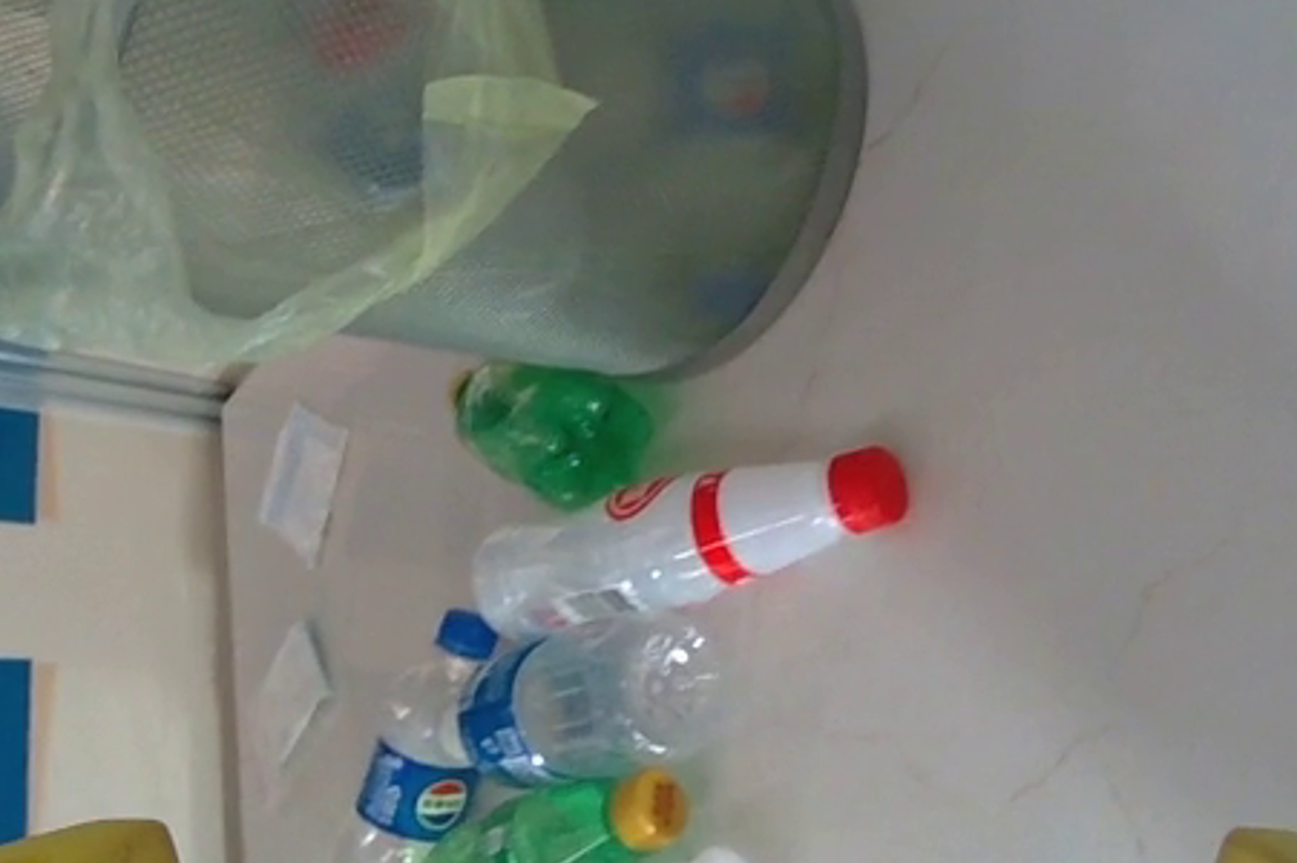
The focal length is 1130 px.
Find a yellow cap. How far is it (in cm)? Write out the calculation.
Position in the image: (648, 809)
Edge pixels: (649, 772), (649, 850)
Size in the image = 850 - 772 = 78 px
Physical size ≈ 3.0 cm
Depth = focal length · physical size / size in the image = 1130 · 3.0 / 78 = 43.5 cm
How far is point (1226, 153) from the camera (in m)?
0.346
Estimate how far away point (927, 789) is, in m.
0.396
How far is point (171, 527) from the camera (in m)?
0.941
